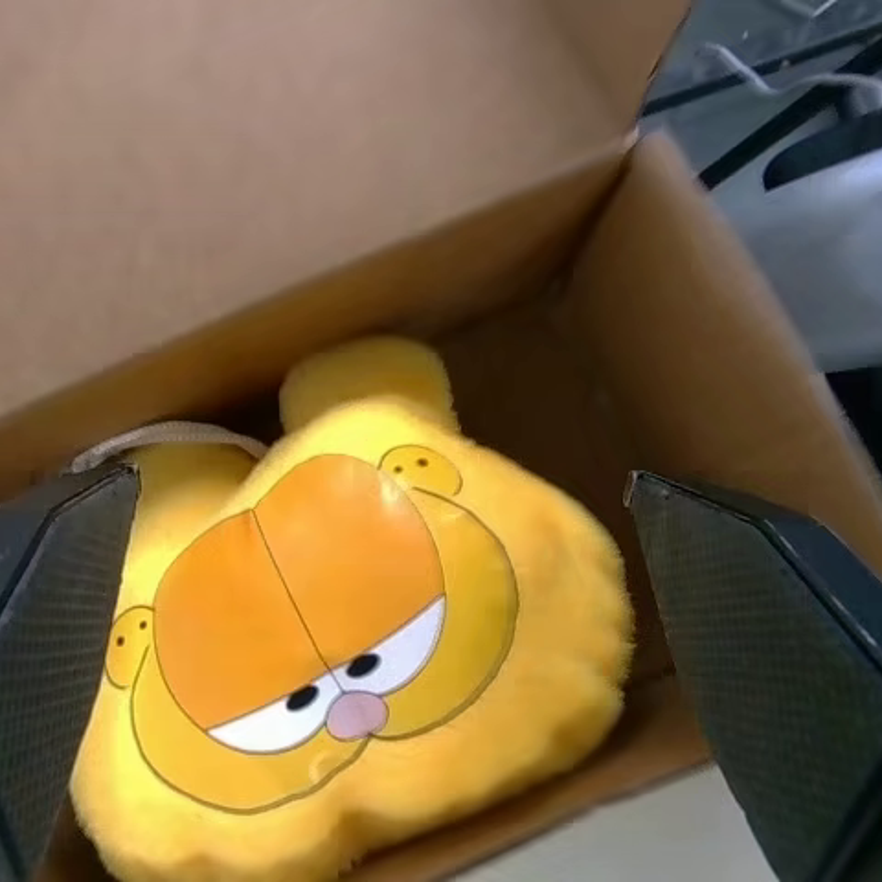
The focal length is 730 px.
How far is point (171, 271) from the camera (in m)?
0.15
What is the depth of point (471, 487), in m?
0.14
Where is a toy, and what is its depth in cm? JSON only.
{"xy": [372, 634], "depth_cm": 13.0}
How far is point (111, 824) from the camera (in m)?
0.13
